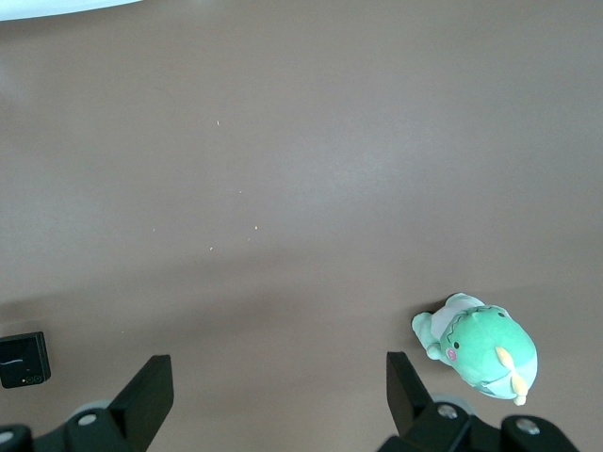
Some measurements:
From where this photo was taken, how far away is the spot at (x=323, y=155)? Roughly is fine. Use a full sentence.

The camera's distance to the spot at (x=323, y=155) comes out to 58 centimetres.

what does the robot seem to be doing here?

it looks like it may be getting ready to pick up the plush toy, though its gripper isn't holding anything yet.

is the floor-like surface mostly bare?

yes, most of the surface is empty.

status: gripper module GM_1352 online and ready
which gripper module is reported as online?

GM_1352

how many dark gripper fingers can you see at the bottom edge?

two

